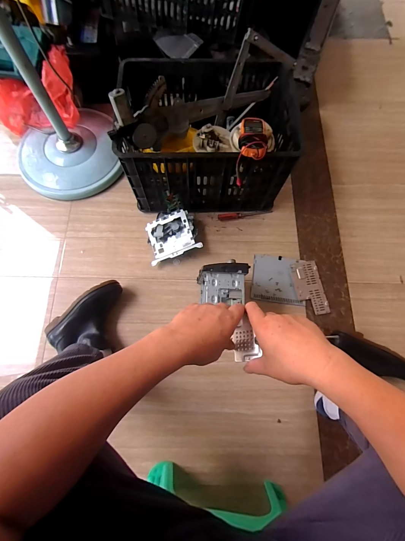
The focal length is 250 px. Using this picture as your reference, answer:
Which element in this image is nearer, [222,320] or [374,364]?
[222,320]

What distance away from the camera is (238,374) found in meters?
0.752

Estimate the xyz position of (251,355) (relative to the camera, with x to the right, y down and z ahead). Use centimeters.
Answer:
(7.6, 13.2, 39.2)

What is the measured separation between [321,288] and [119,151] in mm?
733

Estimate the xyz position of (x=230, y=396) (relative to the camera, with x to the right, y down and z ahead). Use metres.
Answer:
(0.081, 0.365, 0.734)

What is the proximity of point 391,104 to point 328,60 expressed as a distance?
1.143 ft

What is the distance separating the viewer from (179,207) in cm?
84.1

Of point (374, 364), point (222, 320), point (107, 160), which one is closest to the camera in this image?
point (222, 320)

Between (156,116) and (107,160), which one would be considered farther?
(107,160)

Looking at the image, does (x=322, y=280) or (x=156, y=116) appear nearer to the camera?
(x=156, y=116)

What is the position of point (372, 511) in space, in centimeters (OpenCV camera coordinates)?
(21.3, 30.2, 31.6)

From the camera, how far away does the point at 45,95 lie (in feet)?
2.517

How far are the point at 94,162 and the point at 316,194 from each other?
0.839 m

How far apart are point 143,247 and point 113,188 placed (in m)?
0.268

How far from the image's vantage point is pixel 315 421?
2.367 feet

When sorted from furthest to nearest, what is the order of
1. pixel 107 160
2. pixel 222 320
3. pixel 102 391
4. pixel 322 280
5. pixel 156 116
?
1. pixel 107 160
2. pixel 322 280
3. pixel 156 116
4. pixel 222 320
5. pixel 102 391

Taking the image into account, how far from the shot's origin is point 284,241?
2.923 feet

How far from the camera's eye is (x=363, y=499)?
333mm

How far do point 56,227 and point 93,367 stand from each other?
76.8 centimetres

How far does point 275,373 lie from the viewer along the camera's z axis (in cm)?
32.2

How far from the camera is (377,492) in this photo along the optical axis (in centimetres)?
32.2

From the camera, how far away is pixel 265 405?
2.410 ft

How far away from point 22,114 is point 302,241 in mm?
1207
